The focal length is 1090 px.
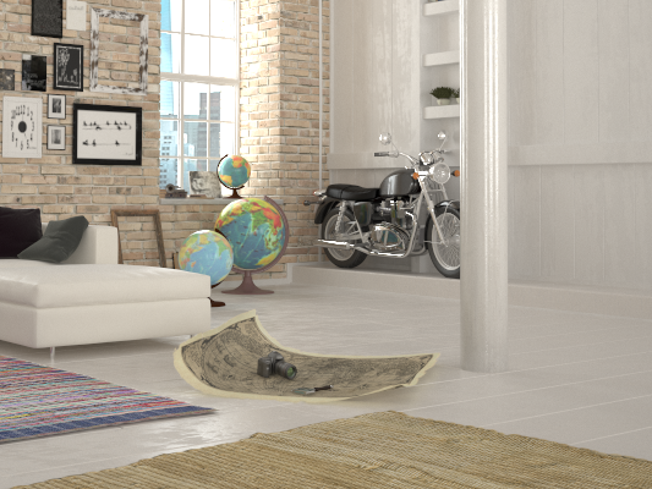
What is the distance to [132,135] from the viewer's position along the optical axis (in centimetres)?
969

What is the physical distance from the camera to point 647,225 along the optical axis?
873 centimetres

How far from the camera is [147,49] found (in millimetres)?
9731

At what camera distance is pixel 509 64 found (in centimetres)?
964

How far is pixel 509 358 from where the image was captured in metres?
6.17

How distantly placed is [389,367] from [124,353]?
1.50 meters

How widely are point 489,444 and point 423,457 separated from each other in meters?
0.33

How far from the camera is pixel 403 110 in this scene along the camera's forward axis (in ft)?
34.7

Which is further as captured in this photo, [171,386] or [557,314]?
[557,314]

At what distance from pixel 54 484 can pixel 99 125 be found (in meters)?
6.49

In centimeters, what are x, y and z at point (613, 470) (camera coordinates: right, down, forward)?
(92, 72, 371)

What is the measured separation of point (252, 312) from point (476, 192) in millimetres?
1407

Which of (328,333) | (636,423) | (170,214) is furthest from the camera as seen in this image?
(170,214)

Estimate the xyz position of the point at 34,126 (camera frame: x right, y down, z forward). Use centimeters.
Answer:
(-246, -99, 902)

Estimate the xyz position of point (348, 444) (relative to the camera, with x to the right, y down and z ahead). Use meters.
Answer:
(0.07, 0.70, 3.96)

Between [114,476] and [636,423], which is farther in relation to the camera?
[636,423]

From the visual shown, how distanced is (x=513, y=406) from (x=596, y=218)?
4590 millimetres

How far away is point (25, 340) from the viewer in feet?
18.9

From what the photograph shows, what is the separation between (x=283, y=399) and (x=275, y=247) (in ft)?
16.4

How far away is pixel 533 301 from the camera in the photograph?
886 centimetres

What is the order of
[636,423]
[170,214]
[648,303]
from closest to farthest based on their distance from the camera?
[636,423] < [648,303] < [170,214]

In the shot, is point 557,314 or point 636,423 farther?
point 557,314

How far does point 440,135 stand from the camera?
10.1 metres
